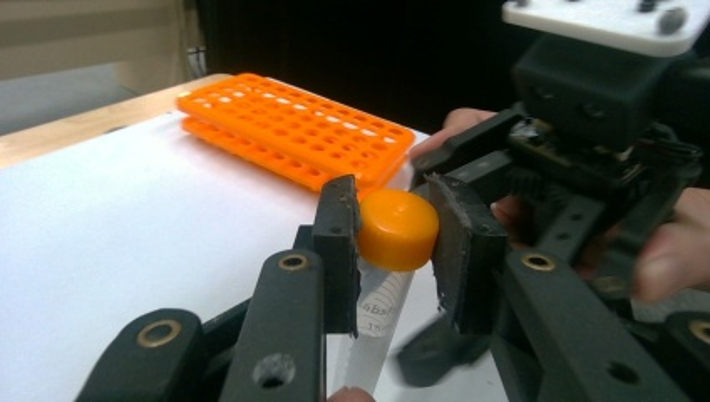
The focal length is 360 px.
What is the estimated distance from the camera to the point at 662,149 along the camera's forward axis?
0.133 metres

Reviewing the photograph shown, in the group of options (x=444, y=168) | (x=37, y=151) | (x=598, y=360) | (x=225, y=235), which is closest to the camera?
(x=598, y=360)

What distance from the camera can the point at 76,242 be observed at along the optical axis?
0.908 ft

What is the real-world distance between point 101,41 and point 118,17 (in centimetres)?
11.4

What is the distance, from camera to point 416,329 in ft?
0.861

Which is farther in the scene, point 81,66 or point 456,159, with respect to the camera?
point 81,66

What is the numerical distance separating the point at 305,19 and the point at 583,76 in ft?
4.161

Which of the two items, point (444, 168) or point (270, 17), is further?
point (270, 17)

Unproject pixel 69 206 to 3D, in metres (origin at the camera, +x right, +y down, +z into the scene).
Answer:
(-0.241, 0.005, 0.305)

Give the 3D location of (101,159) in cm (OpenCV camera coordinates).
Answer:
(-25.4, -4.1, 36.2)

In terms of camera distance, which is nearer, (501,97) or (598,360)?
(598,360)

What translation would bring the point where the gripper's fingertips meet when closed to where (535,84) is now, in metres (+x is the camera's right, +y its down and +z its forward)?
(0.059, -0.052, 0.024)

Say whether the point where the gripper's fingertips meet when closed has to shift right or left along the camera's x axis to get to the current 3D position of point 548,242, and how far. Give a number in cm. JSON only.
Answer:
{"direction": "right", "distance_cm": 5.3}

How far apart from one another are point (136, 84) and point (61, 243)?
2018mm

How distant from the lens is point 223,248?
0.967ft

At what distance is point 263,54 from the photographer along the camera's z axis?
140.0 cm

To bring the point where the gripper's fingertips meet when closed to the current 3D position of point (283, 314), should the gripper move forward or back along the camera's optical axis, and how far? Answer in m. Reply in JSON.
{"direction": "back", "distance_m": 0.054}

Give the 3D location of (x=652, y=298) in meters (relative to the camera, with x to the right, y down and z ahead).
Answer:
(0.110, 0.036, 0.133)

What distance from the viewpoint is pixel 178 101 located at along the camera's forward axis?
0.390 m

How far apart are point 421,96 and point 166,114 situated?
29.22 inches

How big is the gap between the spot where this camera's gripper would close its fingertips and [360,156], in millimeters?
238

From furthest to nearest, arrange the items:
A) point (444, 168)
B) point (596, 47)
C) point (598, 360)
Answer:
point (444, 168)
point (596, 47)
point (598, 360)

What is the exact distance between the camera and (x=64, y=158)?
13.99 inches

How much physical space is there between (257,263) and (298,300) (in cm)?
23.7

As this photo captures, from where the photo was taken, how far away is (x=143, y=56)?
1575 mm

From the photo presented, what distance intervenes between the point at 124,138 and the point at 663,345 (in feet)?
1.529

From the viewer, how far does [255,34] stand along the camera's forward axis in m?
1.353
